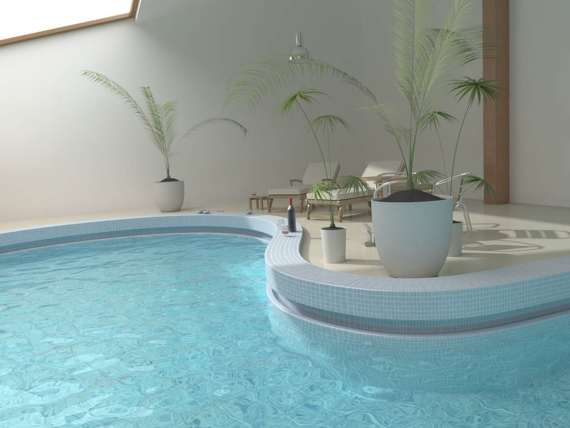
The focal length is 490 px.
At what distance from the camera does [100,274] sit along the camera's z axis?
237 inches

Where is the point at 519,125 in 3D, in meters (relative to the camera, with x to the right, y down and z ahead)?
(3.98, -1.50, 8.37)

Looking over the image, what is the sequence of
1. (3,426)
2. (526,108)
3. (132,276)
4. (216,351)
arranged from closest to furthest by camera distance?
(3,426), (216,351), (132,276), (526,108)

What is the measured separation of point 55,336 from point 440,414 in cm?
295

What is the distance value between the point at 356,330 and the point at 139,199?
28.5ft

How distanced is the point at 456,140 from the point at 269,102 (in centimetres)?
464

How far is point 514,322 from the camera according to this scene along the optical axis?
3.64m

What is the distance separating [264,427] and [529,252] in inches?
137

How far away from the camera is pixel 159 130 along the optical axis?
34.8ft

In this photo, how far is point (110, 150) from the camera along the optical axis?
1100 centimetres

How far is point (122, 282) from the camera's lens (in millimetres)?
5554

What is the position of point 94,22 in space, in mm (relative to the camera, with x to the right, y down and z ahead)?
(-4060, -4095, 10542)

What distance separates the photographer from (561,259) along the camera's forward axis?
13.3ft

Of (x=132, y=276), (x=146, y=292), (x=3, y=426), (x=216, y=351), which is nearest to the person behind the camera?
(x=3, y=426)

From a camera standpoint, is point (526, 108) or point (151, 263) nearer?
point (151, 263)

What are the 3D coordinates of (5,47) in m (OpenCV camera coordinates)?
(-5.74, -3.42, 10.12)

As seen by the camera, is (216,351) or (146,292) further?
(146,292)

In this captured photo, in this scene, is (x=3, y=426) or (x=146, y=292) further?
(x=146, y=292)

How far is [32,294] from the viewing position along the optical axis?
5.23 meters

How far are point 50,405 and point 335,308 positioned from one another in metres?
1.96

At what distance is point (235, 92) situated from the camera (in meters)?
11.9

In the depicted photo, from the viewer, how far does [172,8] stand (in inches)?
419

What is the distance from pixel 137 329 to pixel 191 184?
799 centimetres
